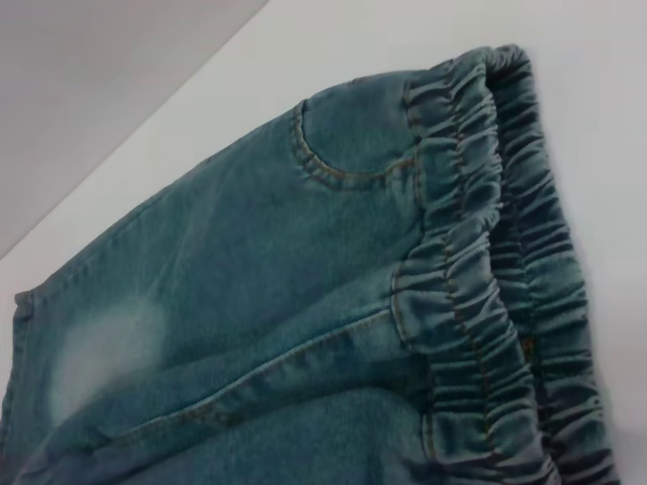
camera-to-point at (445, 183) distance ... 27 centimetres.
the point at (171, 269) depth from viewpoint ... 41 centimetres.
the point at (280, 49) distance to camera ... 41 centimetres.
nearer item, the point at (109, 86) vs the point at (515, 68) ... The point at (515, 68).
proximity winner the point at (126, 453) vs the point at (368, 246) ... The point at (368, 246).
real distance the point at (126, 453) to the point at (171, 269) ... 12 centimetres.
